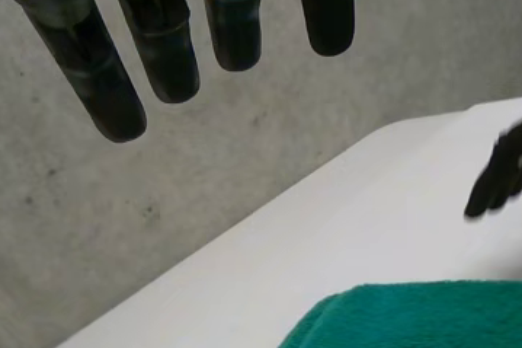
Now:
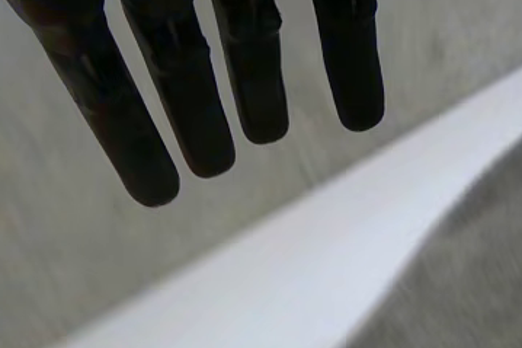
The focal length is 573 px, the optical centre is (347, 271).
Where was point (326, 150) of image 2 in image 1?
[32, 325]
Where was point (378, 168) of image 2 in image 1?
[89, 342]
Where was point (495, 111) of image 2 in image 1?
[207, 274]
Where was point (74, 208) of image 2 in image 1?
out of view
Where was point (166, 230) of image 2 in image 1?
out of view
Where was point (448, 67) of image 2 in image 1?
[166, 227]
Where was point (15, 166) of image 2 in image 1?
out of view
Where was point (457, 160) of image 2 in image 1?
[158, 339]
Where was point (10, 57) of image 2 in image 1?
out of view
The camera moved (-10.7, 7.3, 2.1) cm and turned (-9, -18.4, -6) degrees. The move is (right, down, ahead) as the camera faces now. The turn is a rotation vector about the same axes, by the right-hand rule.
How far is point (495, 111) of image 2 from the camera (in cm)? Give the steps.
Same point in image 1: (207, 274)
Lens distortion: small
Corrected for the turn = (207, 274) rotated by (9, 18.4, 6) degrees = (398, 179)
Parallax in x = 398 - 495 = -97 px
Pixels from centre = 398 - 347 = 51 px
Depth = (focal length × move right - pixels from centre × move ahead) / parallax = (573 × (-10.7) - 51 × 2.1) / (-97) = (-6131.1 - 107.1) / (-97) = -6238.2 / (-97) = 64.3 cm
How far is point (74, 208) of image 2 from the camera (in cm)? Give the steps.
Same point in image 1: out of view, so can't triangulate
Estimated depth ≈ 59.0 cm
